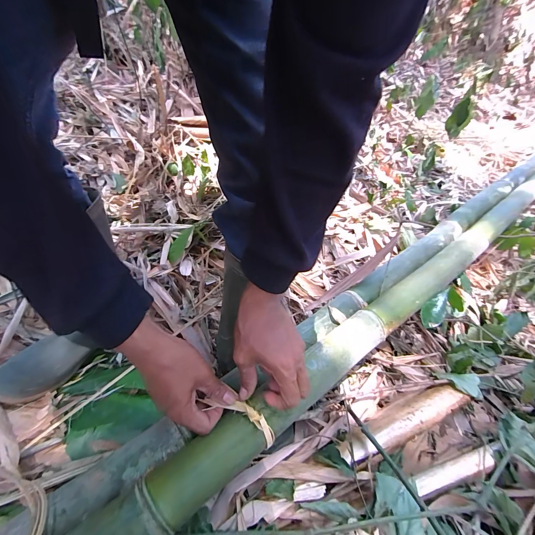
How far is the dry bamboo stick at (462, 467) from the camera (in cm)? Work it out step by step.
Opposite edges: (415, 483), (501, 446)
Physical size ≈ 13.7 cm
Apparent size = √((501 - 415)² + (483 - 446)²) = 94 px
Focal length ≈ 280 px
Depth = focal length · physical size / apparent size = 280 · 13.7 / 94 = 40.8 cm
